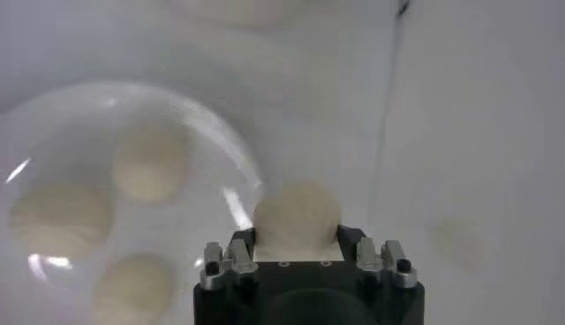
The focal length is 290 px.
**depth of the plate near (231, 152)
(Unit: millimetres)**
373 mm

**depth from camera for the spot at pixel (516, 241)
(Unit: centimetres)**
58.5 cm

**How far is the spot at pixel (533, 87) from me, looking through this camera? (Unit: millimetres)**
592 mm

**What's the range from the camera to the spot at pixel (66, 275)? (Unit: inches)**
12.2 in

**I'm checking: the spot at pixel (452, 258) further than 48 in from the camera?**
no

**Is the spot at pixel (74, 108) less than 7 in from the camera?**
no

